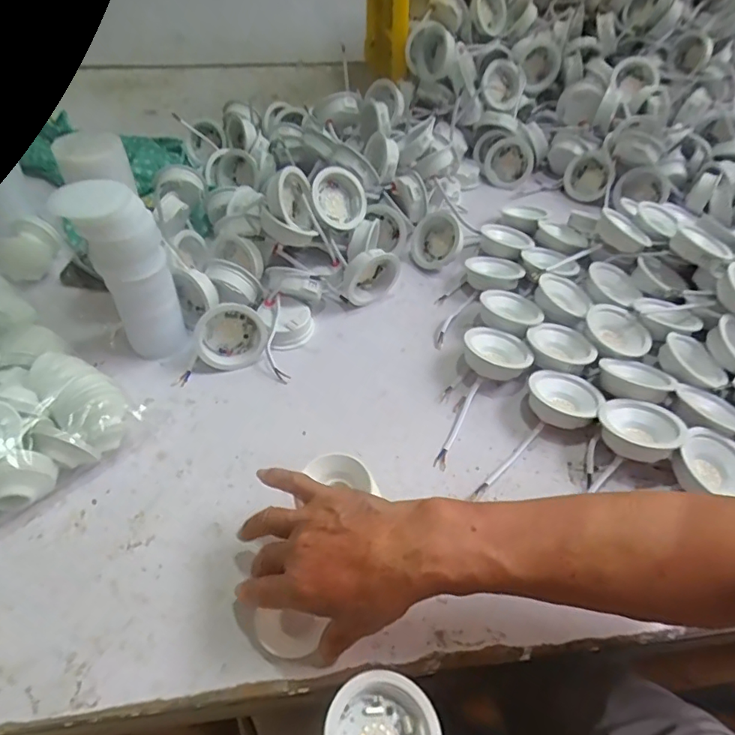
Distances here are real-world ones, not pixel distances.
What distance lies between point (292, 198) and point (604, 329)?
38.3 cm

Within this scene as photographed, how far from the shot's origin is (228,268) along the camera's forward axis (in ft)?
1.86

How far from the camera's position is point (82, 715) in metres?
0.35

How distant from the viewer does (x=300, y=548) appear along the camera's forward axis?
1.072 feet

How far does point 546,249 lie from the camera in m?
0.66

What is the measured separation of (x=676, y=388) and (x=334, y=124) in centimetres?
58.2

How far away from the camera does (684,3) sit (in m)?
0.80

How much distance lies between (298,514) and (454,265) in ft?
1.41

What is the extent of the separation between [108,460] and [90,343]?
157 mm

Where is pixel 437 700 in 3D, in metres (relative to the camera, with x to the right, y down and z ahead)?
(0.067, 0.318, 0.501)

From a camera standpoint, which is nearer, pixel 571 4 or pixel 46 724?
pixel 46 724

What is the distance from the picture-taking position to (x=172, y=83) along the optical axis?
108.8cm

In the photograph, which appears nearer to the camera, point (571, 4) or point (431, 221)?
point (431, 221)

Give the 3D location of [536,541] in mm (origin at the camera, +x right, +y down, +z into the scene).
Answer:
(96, 99, 297)

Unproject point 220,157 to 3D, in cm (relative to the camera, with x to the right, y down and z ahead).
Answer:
(-21.0, -30.0, 75.0)

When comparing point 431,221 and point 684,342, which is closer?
point 684,342

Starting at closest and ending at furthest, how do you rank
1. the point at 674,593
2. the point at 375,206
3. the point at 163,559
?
the point at 674,593 → the point at 163,559 → the point at 375,206

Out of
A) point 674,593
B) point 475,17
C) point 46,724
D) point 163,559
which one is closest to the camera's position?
point 674,593

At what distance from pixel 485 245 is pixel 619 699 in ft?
1.65

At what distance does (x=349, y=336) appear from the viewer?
22.92 inches

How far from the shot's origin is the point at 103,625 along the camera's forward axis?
0.38 metres

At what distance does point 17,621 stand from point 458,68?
0.84m

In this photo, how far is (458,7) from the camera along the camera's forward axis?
818 millimetres
